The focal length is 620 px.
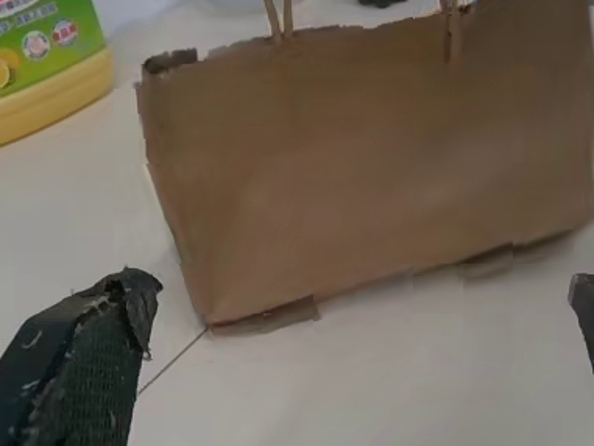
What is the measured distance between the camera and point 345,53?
0.847 ft

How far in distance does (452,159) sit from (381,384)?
0.368ft

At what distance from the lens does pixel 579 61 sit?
279 millimetres

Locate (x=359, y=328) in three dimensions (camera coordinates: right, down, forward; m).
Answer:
(0.033, 0.055, 0.322)

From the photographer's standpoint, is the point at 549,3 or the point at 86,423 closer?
the point at 86,423

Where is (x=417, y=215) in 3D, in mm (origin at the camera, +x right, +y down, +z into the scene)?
(59, -4, 300)

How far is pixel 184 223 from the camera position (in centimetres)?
28.3

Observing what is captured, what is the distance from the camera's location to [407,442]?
0.266 metres

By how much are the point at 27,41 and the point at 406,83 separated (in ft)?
1.229

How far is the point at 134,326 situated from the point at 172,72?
17.0 centimetres

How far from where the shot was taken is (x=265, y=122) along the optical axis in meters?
0.267

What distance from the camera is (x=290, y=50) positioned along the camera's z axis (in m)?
0.252

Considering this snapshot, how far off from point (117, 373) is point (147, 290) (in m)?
0.019

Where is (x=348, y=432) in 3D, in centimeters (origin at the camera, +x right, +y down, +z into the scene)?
(2.3, 9.4, 27.4)

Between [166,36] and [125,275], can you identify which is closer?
[125,275]

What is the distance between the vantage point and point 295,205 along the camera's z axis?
0.947 feet

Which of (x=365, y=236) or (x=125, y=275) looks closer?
(x=125, y=275)

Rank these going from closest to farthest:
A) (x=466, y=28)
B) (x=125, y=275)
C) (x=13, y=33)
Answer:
(x=125, y=275), (x=466, y=28), (x=13, y=33)

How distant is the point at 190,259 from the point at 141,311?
0.643 feet

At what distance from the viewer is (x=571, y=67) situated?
27.9 cm

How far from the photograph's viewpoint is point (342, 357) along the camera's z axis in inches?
12.14

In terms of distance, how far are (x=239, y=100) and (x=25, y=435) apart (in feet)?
0.692

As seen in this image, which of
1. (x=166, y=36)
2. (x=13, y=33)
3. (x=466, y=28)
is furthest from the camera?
(x=166, y=36)
